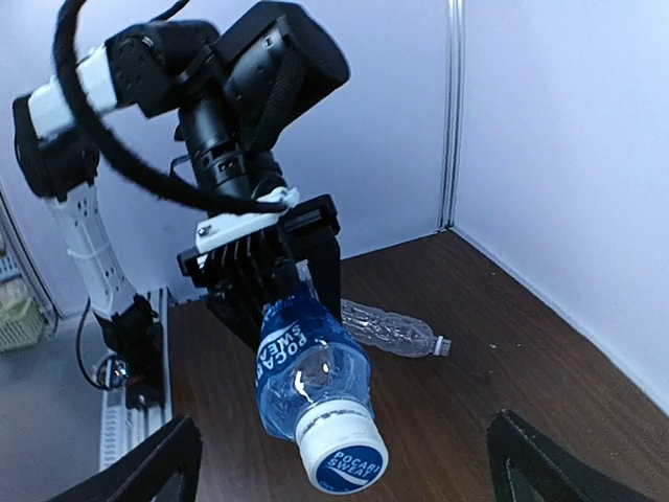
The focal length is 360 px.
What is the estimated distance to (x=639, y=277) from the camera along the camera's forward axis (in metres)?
0.433

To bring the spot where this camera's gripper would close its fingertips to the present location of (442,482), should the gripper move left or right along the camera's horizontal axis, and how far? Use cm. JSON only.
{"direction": "right", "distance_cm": 12.7}

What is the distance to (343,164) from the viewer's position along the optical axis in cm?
74.3

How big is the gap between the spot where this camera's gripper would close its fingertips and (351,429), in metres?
0.019

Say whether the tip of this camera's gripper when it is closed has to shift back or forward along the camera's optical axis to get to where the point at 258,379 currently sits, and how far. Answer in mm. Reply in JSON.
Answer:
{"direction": "forward", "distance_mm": 60}

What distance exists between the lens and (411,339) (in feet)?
1.708

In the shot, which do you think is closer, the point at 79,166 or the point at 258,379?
the point at 258,379

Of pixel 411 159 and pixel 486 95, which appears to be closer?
pixel 486 95

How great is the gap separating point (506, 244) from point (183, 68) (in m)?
0.728

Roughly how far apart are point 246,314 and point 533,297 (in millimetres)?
626

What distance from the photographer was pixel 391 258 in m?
0.784

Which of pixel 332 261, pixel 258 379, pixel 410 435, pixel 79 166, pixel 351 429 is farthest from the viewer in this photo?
pixel 410 435

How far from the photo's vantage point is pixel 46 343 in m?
0.566

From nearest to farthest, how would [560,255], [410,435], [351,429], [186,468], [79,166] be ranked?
[186,468] → [351,429] → [79,166] → [410,435] → [560,255]

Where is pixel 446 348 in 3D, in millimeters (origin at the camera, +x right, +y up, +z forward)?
(165, -153, 515)

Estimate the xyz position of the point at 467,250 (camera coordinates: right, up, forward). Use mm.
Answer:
(298, -4, 792)

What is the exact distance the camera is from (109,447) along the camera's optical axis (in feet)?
1.306

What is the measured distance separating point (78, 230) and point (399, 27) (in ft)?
2.245

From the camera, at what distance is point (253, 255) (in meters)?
0.193

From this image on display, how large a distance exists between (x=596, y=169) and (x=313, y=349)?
578 mm

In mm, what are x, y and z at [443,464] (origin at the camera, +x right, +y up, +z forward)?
(134, -278, 386)

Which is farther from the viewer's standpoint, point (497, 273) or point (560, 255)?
point (497, 273)

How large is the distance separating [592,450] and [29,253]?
106.2 centimetres

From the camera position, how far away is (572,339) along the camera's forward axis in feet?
1.752

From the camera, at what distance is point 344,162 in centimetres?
74.1

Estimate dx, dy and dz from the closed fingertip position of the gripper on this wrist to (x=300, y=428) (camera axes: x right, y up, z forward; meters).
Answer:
(-0.016, -0.012, 0.028)

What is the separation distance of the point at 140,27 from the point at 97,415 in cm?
56.0
